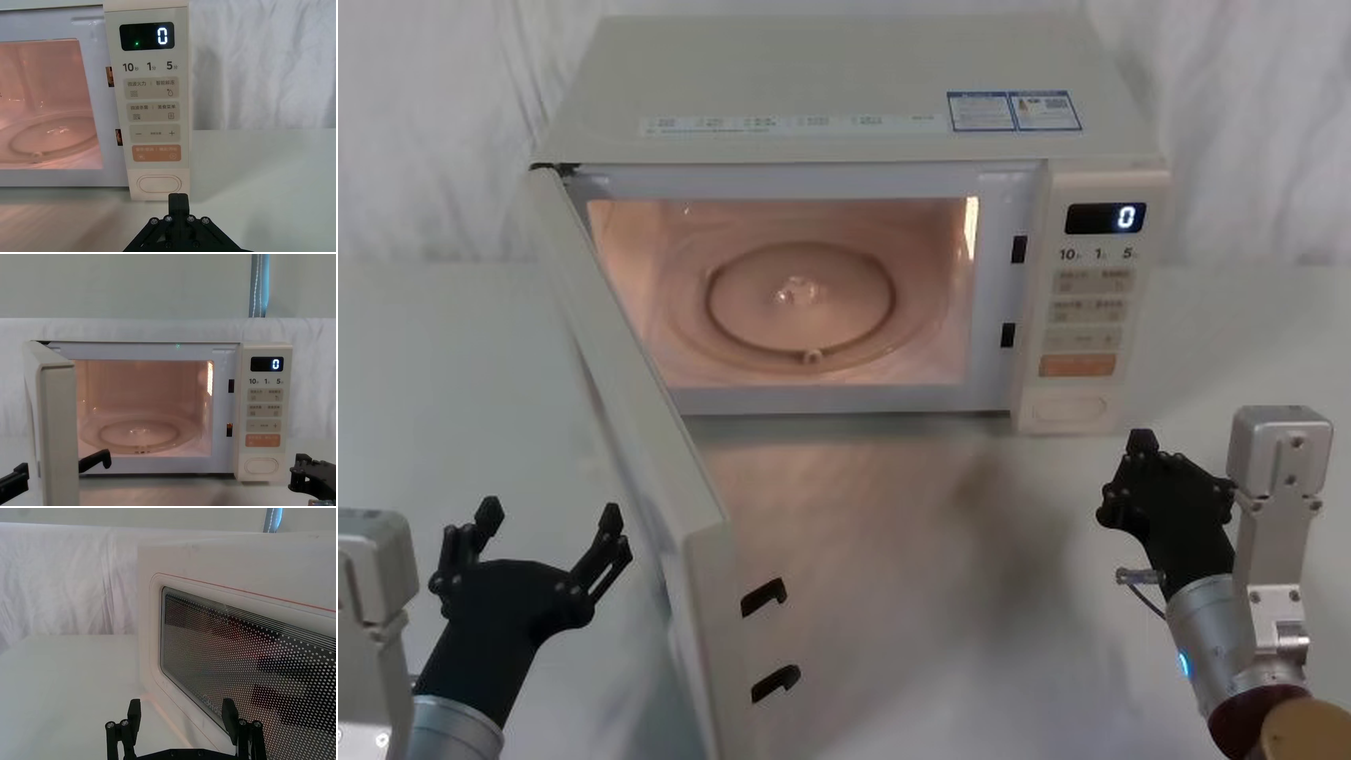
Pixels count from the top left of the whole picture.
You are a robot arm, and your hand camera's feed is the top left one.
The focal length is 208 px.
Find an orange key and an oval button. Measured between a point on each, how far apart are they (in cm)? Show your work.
Orange key: pixel (157, 152), depth ≈ 25.1 cm
Oval button: pixel (158, 184), depth ≈ 27.0 cm
Offset across the image ≈ 4.4 cm
Depth offset = 27.0 − 25.1 = 1.9 cm
Distance = √(offset across the image² + depth offset²) = √(4.4² + 1.9²) = 4.8 cm
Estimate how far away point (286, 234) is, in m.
0.243
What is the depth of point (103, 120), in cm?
24.3
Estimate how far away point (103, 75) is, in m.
0.220
